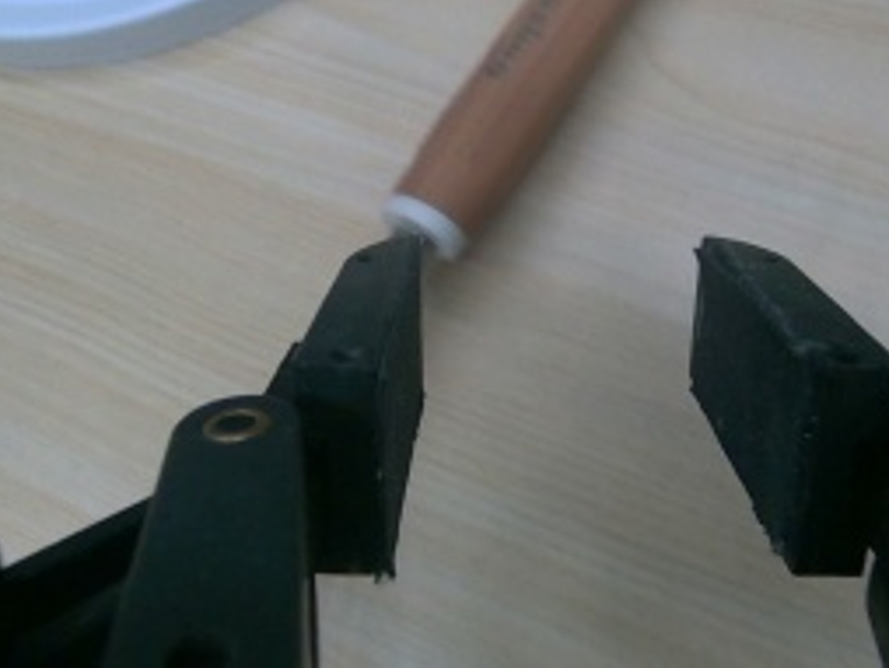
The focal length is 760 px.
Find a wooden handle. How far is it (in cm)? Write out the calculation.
Pixel: (477, 152)
Edges: (515, 11), (593, 63)
Span in pixels = √((593 − 515)² + (63 − 11)²) = 94 px
Actual span ≈ 2.0 cm
Distance from the camera = focal length × actual span ÷ span in pixels = 760 × 2.0 ÷ 94 = 16.2 cm
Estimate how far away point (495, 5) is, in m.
0.19
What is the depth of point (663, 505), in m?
0.14
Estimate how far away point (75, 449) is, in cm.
16.5
